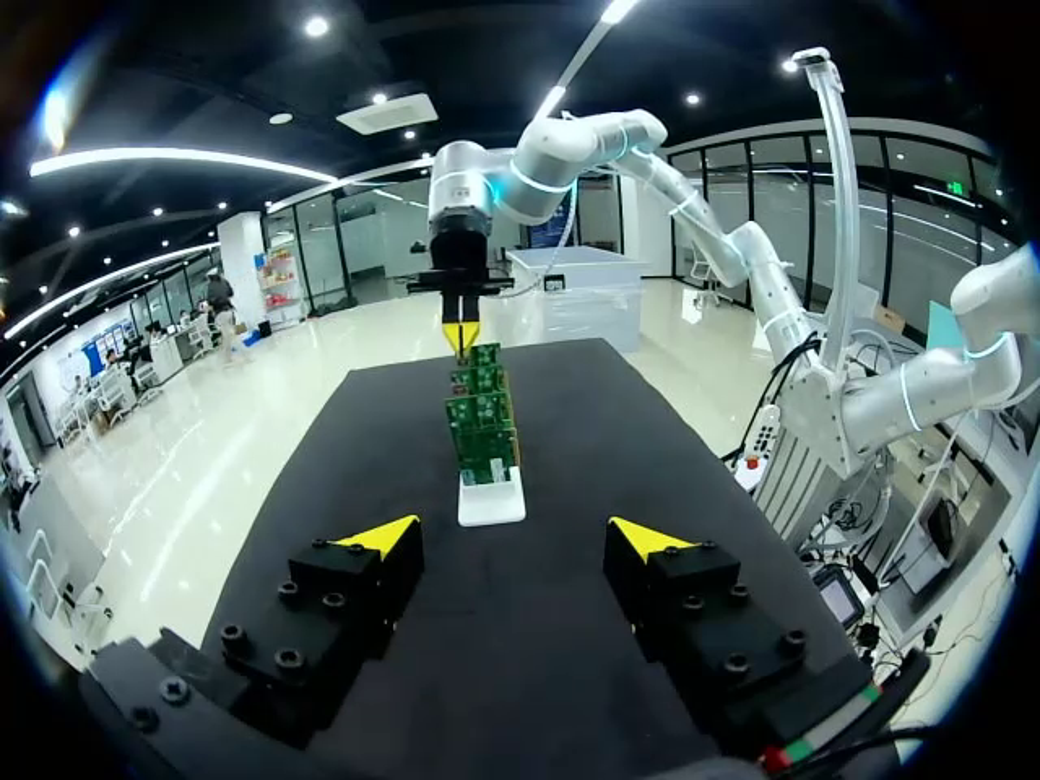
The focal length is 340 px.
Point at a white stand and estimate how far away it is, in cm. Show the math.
Pixel: (485, 504)
Edge pixels: (459, 501), (522, 493)
Size in the image = √((522 − 459)² + (501 − 493)²) = 64 px
Real size ≈ 7.9 cm
Depth = focal length × real size / size in the image = 340 × 7.9 / 64 = 42.0 cm
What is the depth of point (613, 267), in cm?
246.9
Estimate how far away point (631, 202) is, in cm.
477.6
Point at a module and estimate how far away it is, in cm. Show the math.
Pixel: (478, 407)
Edge pixels: (449, 422), (511, 409)
Size in the image = √((511 − 449)² + (422 − 409)²) = 63 px
Real size ≈ 6.7 cm
Depth = focal length × real size / size in the image = 340 × 6.7 / 63 = 36.2 cm
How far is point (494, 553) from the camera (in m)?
0.341
